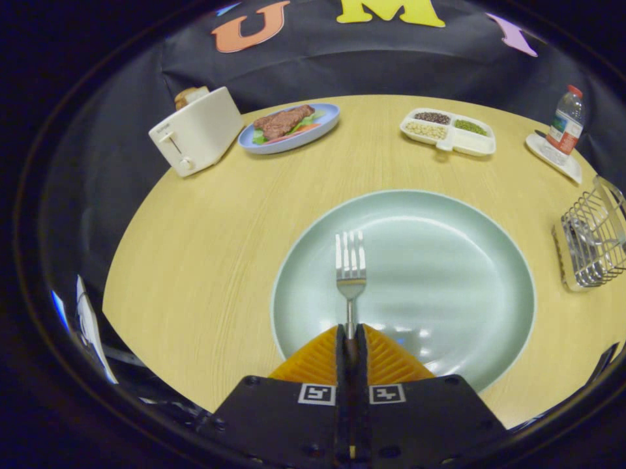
<question>Is the silver fork at pixel (350, 264) nearer to the point the photo was taken from than the round wooden table at pixel (207, 248)? Yes or no?</question>
<answer>yes</answer>
<question>Find which of the spot at pixel (465, 197) and the pale green plate at pixel (456, 273) lies farther from the camera.</question>
<answer>the spot at pixel (465, 197)</answer>
<question>how much further back is the spot at pixel (303, 124) compared to the spot at pixel (324, 281)
Give it in m.</question>
<answer>0.181 meters</answer>
